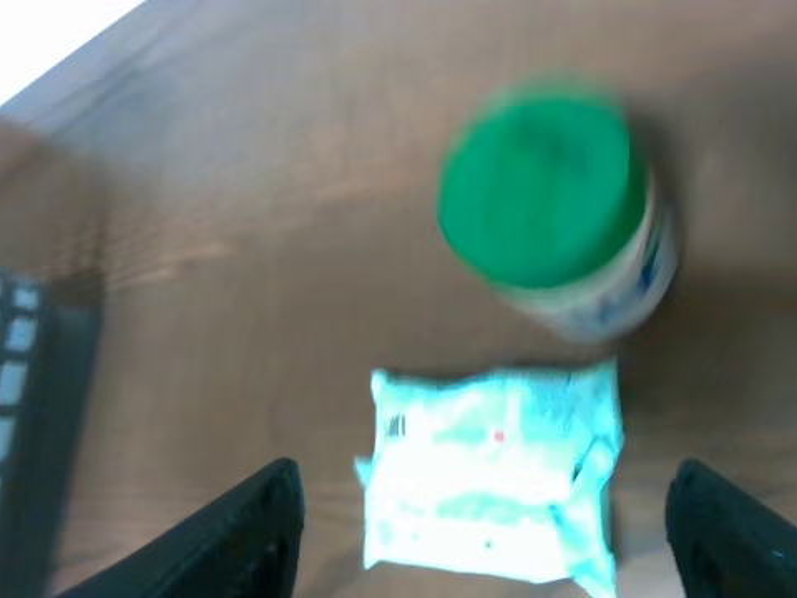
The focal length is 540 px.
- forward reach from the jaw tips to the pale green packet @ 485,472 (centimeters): 9.1
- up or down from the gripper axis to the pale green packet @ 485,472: down
